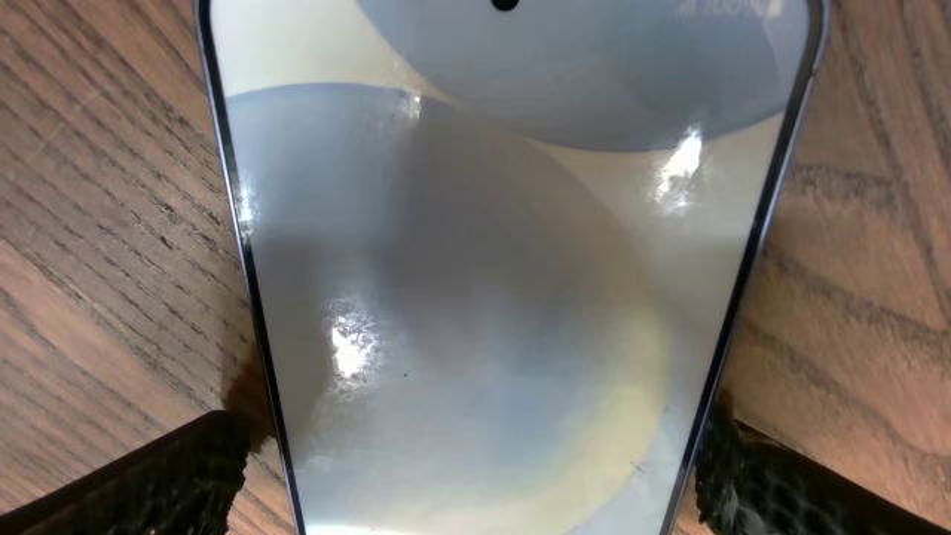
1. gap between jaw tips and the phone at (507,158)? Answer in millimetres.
57
